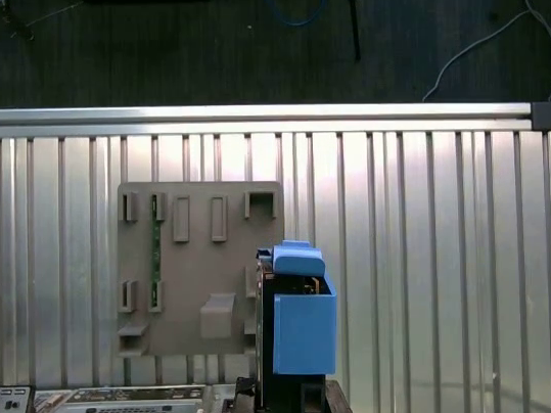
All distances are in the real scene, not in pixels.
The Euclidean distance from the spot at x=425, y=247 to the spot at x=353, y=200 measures 11.4 cm.
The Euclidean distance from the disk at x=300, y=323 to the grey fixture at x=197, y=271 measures 39.5 cm.
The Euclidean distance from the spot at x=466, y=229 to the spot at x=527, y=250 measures 8.8 cm.
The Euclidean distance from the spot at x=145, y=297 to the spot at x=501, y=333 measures 46.3 cm.
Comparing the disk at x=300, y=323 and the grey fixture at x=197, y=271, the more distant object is the grey fixture.
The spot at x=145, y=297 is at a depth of 49.1 cm.
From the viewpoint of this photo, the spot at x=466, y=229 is 53.5 cm away.
